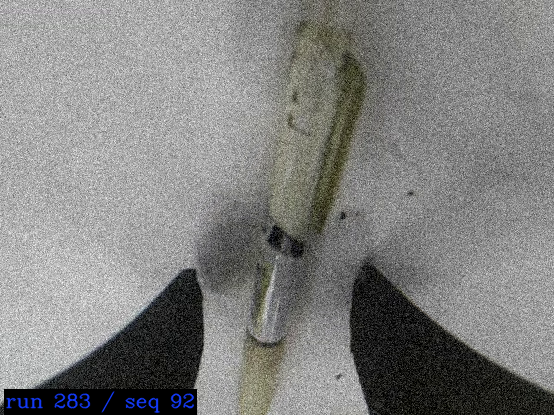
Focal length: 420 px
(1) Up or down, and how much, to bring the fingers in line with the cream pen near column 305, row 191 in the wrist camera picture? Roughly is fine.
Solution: Up by 33 mm.
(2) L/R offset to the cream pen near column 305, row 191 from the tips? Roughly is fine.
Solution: Right by 7 mm.
